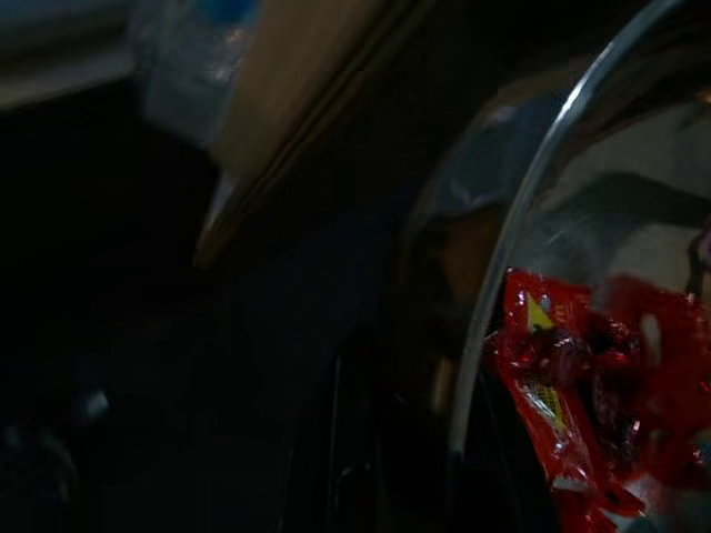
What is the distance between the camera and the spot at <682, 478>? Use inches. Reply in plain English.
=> In camera coordinates, the spot at <682, 478> has a depth of 5.2 inches.
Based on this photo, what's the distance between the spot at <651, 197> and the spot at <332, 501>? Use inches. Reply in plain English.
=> In the real scene, the spot at <651, 197> and the spot at <332, 501> are separated by 5.3 inches, point to point.
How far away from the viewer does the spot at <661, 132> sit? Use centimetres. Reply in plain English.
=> From where the picture was taken, the spot at <661, 132> is about 12.4 centimetres away.
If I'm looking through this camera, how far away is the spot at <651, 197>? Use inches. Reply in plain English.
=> The range from the camera to the spot at <651, 197> is 5.5 inches.
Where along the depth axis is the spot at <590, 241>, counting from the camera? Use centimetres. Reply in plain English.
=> The spot at <590, 241> sits 14.6 centimetres from the camera.
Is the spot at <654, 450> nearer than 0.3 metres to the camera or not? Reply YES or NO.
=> YES
